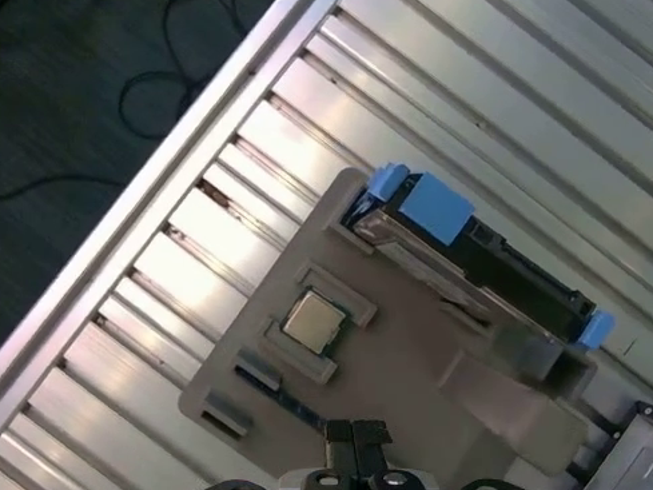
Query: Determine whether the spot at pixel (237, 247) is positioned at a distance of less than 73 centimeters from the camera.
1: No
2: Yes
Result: 2
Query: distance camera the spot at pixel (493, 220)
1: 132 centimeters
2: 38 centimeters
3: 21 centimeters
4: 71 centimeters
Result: 2
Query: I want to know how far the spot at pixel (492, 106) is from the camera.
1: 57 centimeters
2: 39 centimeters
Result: 2
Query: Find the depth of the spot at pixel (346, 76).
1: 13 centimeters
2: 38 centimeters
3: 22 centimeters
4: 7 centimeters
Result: 2
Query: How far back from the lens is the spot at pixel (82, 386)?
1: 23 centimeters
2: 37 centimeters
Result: 2
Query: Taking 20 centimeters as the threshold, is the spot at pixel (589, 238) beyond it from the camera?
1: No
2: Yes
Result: 2
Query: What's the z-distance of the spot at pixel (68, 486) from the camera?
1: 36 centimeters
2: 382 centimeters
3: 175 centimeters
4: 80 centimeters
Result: 1
